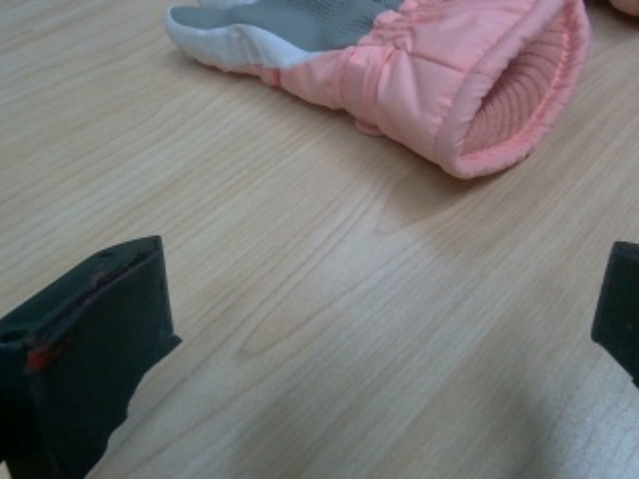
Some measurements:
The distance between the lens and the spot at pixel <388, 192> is 16 centimeters.
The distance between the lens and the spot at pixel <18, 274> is 16 centimeters.
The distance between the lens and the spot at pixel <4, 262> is 16 centimeters.
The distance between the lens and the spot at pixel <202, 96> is 21 centimeters.
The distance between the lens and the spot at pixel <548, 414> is 10 centimeters.
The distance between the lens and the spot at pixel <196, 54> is 22 centimeters.
